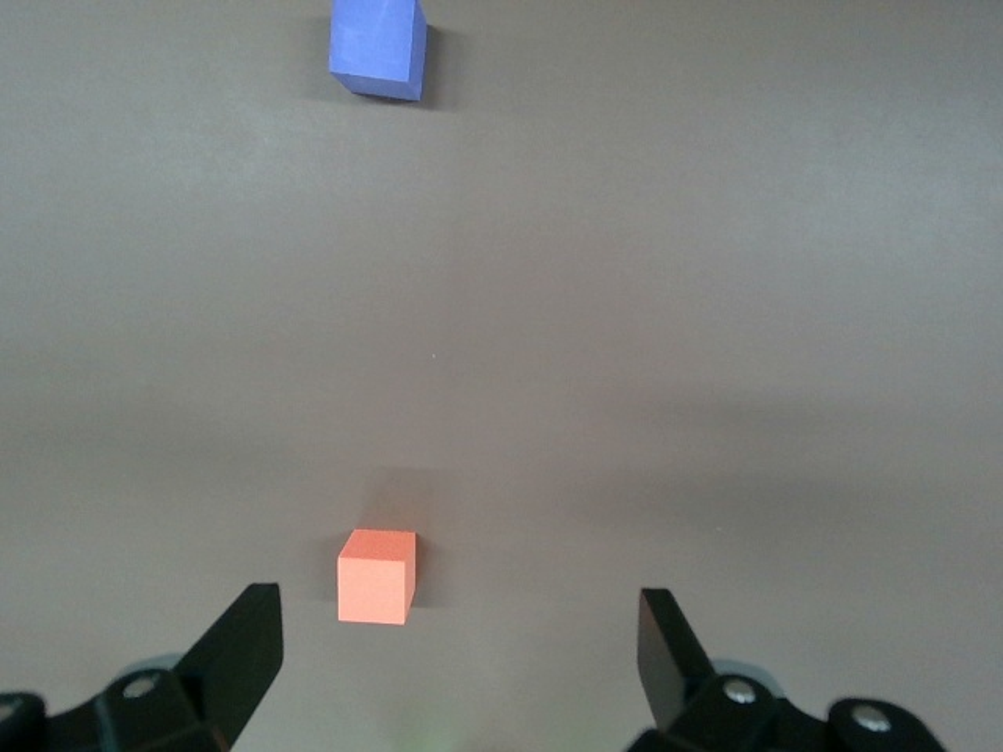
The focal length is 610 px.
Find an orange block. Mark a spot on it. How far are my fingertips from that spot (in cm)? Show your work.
Where the fingertips would meet: at (465, 599), depth ~ 16.4 cm
Orange block: at (378, 556), depth ~ 53.7 cm
Ahead = object depth - fingertip depth = 53.7 - 16.4 = 37.3 cm
Right of the fingertips ~ -10.2 cm
Down from the fingertips ~ 9.9 cm
Total distance = sqrt(ahead**2 + right**2 + down**2) = sqrt(37.3**2 + (-10.2)**2 + 9.9**2) = 39.9 cm
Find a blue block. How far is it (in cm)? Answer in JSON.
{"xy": [378, 35], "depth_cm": 43.6}
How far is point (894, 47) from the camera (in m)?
0.49
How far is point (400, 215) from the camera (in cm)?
52.3
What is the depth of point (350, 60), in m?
0.44
